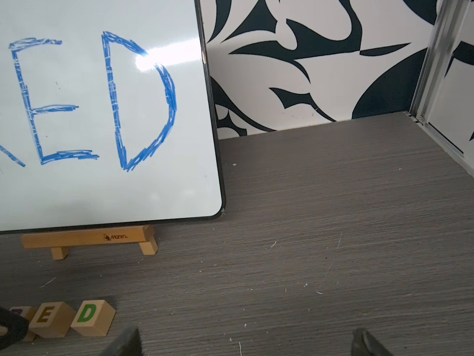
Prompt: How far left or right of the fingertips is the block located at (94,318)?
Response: 19.7 cm left

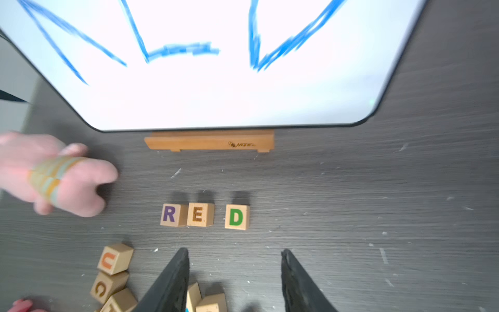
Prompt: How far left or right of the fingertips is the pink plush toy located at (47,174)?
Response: 29.7 cm left

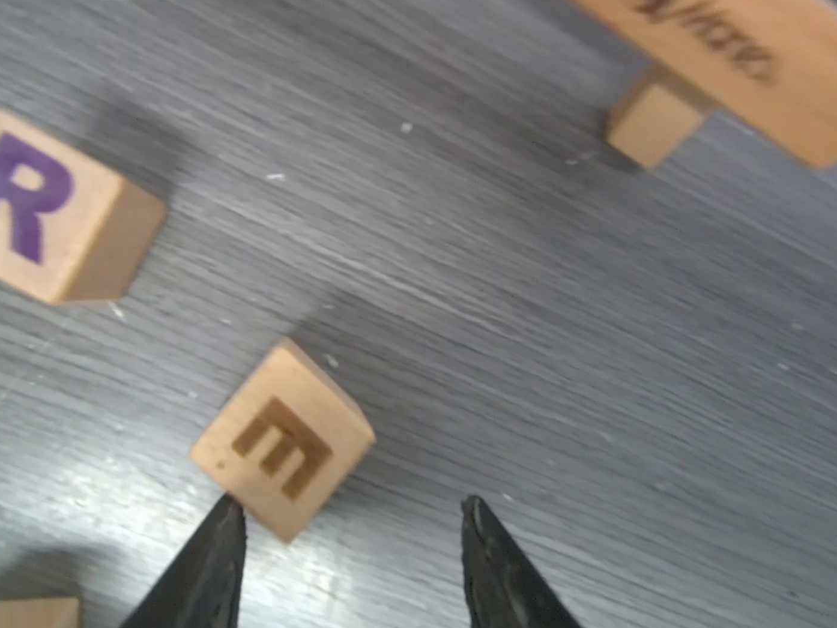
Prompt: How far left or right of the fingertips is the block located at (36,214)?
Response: 6.9 cm left

